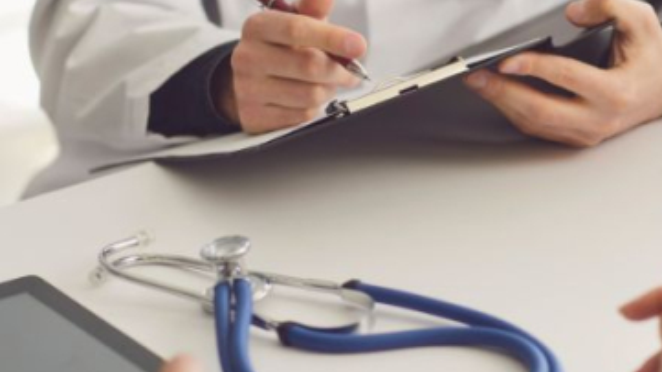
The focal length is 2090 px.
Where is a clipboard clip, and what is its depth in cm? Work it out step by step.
Pixel: (397, 88)
Edges: (327, 114), (468, 65)
Span in pixels = √((468 - 327)² + (114 - 65)²) = 149 px
Actual span ≈ 8.9 cm
Depth = focal length · actual span / span in pixels = 2090 · 8.9 / 149 = 124.8 cm
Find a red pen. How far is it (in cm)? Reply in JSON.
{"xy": [277, 4], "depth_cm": 138.0}
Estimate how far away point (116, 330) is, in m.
1.15
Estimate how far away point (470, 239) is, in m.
1.24
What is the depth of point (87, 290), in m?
1.21
